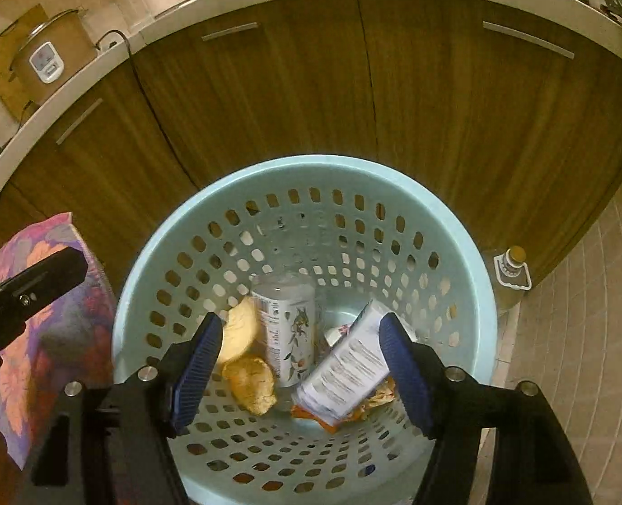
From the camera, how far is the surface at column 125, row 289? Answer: 19.4 cm
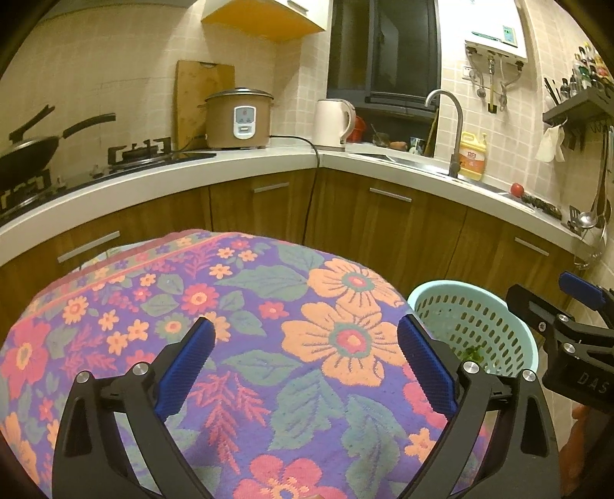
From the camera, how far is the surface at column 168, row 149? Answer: 62.1 cm
